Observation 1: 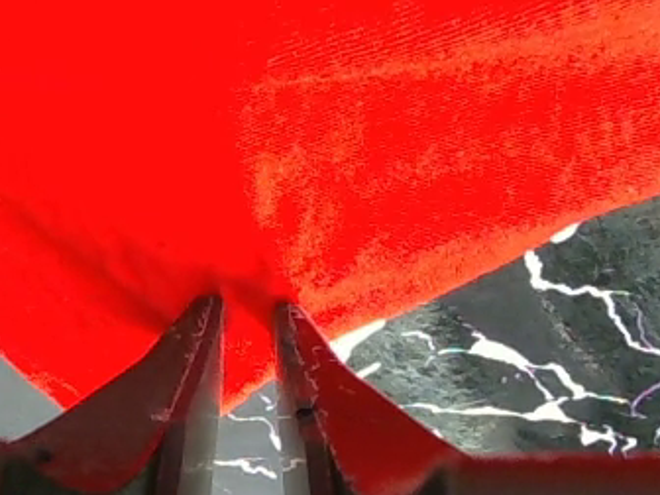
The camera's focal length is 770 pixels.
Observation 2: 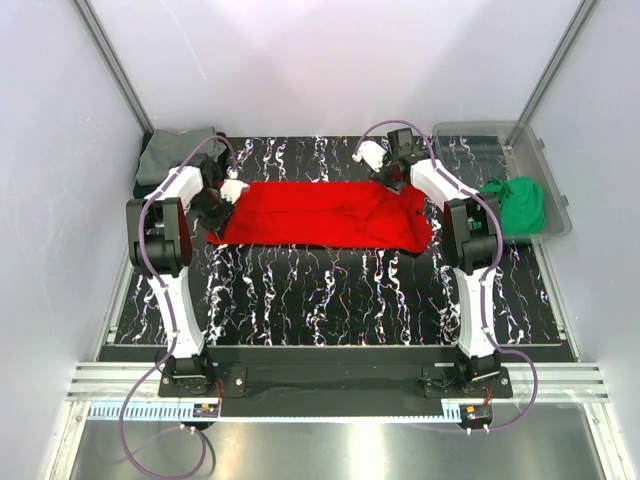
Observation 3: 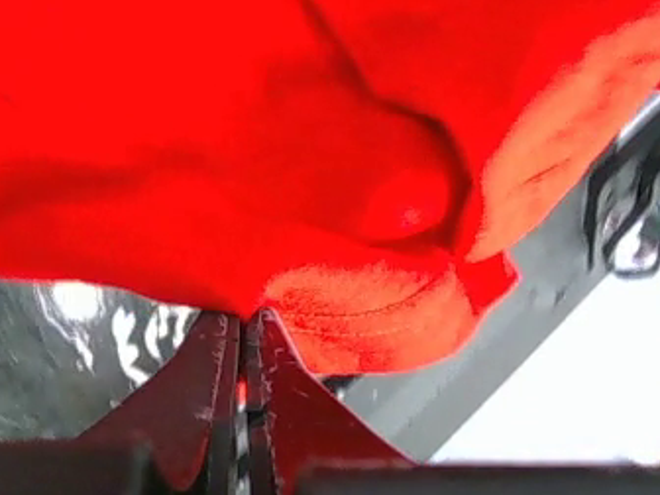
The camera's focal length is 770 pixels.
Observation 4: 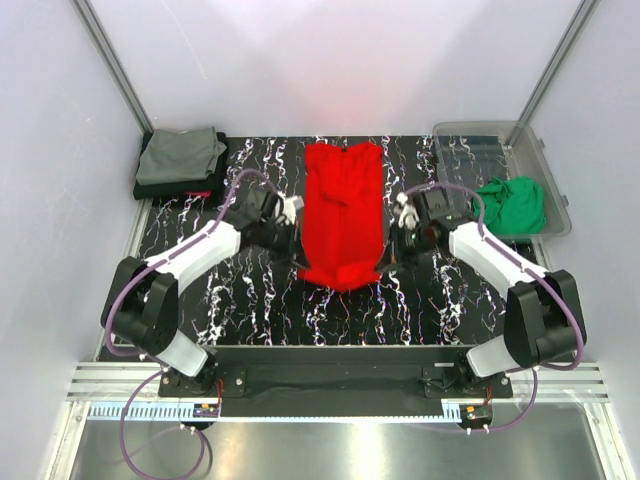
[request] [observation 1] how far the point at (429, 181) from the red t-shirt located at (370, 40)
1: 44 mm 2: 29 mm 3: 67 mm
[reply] 2: 29 mm
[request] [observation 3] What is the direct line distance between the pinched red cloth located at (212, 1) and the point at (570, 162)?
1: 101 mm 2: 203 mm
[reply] 1: 101 mm
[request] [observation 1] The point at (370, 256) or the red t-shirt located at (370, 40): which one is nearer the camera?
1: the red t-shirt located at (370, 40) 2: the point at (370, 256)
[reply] 1: the red t-shirt located at (370, 40)
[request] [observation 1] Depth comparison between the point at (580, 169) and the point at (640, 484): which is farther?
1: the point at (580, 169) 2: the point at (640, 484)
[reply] 1: the point at (580, 169)
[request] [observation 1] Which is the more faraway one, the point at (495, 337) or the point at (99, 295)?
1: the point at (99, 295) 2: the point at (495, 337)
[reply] 2: the point at (495, 337)
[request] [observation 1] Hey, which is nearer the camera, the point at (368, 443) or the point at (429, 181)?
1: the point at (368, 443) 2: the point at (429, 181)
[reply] 1: the point at (368, 443)
